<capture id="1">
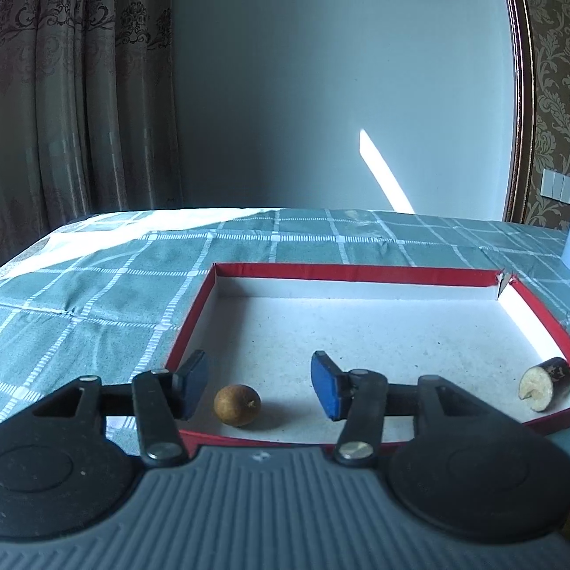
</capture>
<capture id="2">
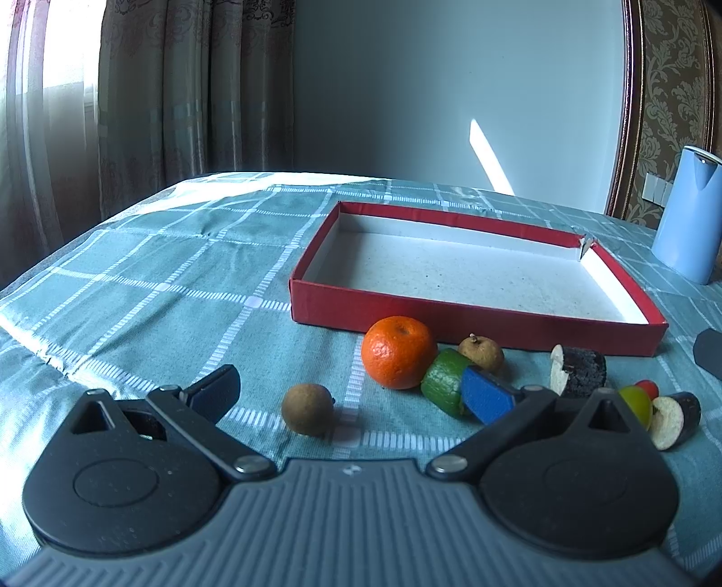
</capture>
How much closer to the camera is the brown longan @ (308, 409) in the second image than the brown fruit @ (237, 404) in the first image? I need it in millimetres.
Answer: 26 millimeters.
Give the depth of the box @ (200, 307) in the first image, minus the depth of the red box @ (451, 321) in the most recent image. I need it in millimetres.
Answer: 53 millimeters.
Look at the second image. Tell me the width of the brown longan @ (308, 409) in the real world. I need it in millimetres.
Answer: 26 millimeters.
